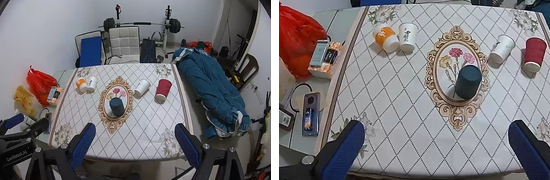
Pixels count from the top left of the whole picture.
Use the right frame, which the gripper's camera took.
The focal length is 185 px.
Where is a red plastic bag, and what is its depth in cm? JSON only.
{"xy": [290, 36], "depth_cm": 50.1}
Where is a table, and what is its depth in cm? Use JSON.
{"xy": [404, 134], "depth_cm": 49.4}
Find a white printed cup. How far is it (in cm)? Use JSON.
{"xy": [407, 36], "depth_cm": 61.6}
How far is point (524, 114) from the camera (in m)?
0.522
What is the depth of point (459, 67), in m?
0.615
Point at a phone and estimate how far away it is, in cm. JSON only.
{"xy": [310, 114], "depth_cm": 50.1}
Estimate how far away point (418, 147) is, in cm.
47.5
